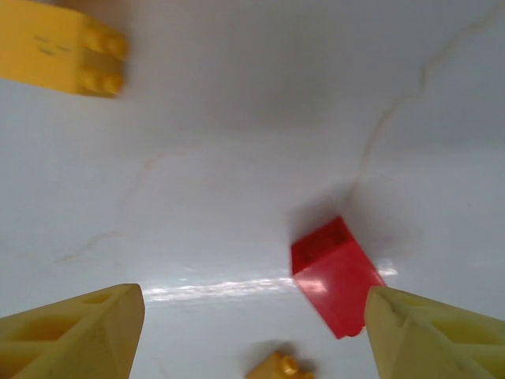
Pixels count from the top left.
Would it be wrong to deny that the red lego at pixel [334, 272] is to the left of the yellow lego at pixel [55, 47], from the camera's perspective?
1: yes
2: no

2

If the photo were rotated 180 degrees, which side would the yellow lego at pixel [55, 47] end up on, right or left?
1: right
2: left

1

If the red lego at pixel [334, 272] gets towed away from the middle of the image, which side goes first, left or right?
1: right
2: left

1

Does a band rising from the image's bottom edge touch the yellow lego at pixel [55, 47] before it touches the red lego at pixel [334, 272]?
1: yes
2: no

2

